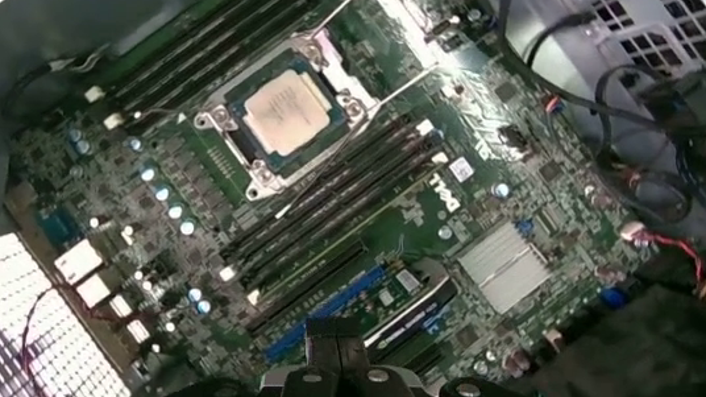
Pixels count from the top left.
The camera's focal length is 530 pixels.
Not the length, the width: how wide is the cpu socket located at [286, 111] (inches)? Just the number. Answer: 3.4
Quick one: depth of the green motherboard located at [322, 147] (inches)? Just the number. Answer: 13.0
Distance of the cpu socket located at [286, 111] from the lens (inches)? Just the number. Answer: 12.7
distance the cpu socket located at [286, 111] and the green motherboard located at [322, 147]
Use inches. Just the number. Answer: 1.3
